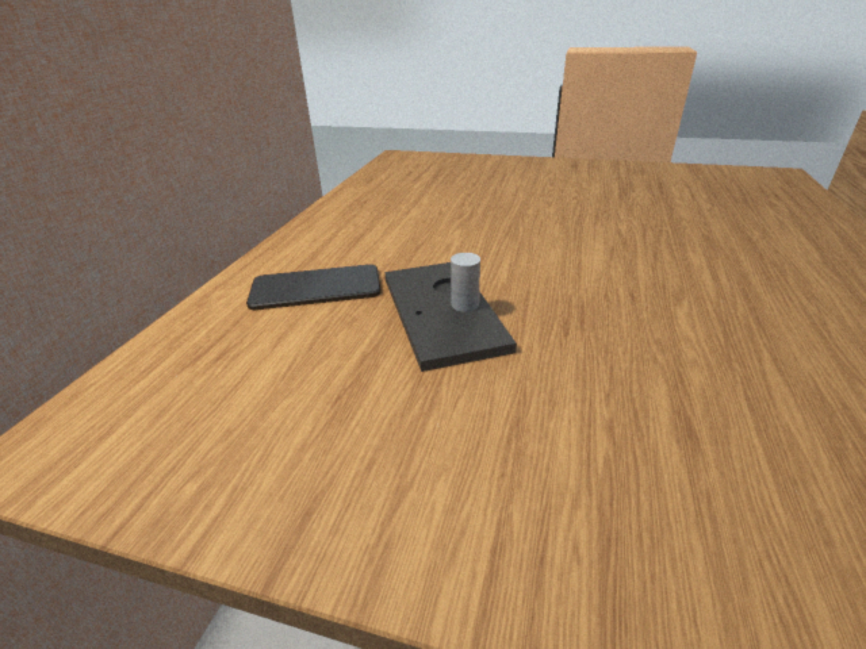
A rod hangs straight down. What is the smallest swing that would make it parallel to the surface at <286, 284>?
90 degrees

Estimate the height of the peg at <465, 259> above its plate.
2.2 inches

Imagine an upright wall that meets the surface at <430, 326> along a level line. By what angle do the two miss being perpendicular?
0 degrees

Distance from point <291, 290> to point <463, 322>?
8.7 inches

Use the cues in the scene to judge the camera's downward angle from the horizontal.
34 degrees

